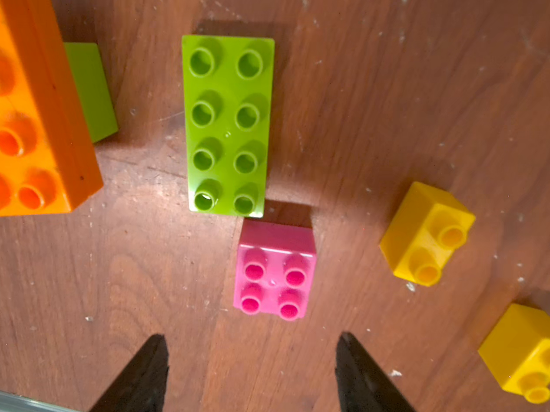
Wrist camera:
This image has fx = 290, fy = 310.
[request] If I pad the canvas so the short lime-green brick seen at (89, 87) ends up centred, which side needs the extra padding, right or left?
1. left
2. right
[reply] 1
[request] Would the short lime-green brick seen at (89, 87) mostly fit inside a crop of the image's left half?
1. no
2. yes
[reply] 2
